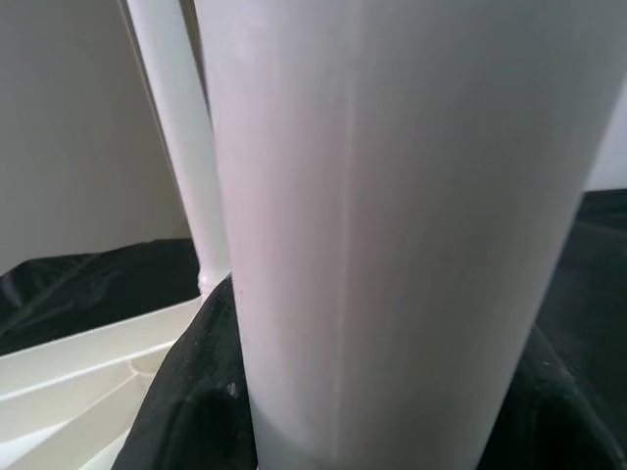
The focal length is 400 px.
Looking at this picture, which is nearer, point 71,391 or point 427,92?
point 427,92

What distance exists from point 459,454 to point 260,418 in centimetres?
3.1

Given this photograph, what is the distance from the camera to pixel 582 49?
4.2 centimetres

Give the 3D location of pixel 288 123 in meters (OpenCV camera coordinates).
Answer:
(-0.003, -0.013, 0.048)

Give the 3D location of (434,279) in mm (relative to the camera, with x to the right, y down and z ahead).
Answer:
(16, 6, 52)

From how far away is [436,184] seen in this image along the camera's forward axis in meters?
0.05

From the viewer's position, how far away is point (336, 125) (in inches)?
1.81

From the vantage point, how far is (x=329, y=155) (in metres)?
0.05

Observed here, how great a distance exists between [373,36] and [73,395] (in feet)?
1.16

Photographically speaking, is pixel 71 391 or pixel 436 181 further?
pixel 71 391

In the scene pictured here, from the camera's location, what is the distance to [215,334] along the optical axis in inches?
2.51

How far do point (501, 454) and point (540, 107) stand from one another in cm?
5.1

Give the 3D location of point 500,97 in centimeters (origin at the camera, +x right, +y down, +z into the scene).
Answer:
(2.0, -1.5, 4.3)

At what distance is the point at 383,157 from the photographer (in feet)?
0.15

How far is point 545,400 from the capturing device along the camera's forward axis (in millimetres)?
58

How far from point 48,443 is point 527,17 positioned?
0.33m

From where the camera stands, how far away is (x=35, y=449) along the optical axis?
25.3cm

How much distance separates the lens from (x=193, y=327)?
66 millimetres

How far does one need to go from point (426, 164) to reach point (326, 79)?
0.049 ft

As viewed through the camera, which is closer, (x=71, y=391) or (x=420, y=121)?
(x=420, y=121)
